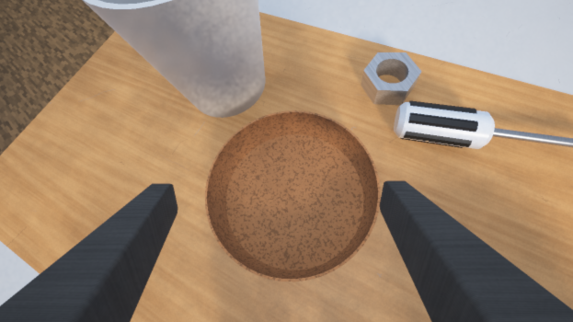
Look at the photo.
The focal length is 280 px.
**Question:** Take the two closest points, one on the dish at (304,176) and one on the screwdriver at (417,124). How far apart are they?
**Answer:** 0.028 m

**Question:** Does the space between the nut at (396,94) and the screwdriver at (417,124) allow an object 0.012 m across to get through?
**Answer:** no

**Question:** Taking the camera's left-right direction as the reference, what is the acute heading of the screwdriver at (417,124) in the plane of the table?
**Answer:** 14 deg

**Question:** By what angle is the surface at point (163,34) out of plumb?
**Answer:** 7 deg

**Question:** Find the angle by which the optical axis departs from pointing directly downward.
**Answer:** 23 deg

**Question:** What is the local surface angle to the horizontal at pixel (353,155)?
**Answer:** 73 deg

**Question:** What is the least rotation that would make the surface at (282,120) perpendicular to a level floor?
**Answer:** 8 deg

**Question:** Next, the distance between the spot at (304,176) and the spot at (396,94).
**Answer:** 0.081 m

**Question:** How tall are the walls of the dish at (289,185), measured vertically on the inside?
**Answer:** 0.022 m

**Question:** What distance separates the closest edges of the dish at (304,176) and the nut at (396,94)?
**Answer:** 0.038 m

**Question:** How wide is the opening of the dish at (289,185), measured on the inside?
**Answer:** 0.096 m

